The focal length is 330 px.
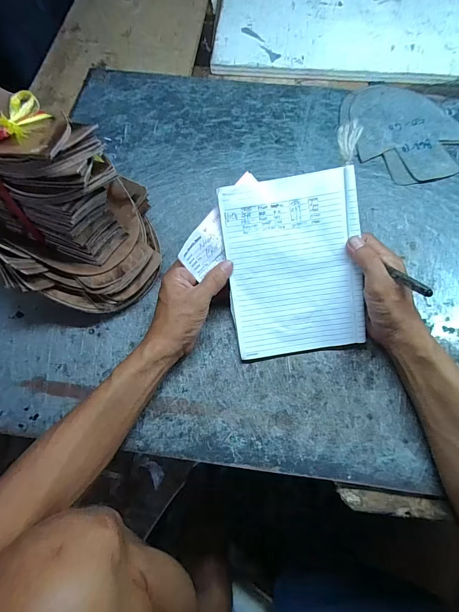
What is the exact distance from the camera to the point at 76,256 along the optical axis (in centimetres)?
38.2

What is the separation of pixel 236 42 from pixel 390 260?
54.4cm

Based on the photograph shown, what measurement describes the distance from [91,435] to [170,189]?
35.3 centimetres

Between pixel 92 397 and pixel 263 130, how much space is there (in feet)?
1.579

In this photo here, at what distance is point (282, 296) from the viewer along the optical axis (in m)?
0.383

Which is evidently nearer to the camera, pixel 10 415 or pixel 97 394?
pixel 97 394

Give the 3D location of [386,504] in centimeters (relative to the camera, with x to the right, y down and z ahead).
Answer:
(15.7, 20.0, 33.0)

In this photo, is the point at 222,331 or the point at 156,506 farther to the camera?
the point at 156,506

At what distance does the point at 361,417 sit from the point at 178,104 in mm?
566

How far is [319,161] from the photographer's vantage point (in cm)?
51.1

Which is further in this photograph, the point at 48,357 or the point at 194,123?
the point at 194,123

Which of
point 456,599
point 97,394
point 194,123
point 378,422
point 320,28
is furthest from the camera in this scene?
point 456,599

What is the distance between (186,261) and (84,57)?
21.08 inches

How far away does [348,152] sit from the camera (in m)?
0.348

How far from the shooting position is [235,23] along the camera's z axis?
0.643 meters

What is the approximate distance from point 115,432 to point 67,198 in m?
0.234

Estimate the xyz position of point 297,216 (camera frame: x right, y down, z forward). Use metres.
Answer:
(0.076, -0.099, 0.366)

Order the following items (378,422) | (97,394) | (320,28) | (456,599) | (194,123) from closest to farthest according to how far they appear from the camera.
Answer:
(97,394), (378,422), (194,123), (320,28), (456,599)

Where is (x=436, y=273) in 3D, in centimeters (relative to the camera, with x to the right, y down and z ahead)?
(27.4, -4.3, 43.4)

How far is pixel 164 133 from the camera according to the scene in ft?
1.785

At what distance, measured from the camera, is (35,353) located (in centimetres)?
39.1

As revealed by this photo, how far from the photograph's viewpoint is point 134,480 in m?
1.127

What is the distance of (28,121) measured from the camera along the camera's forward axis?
302mm
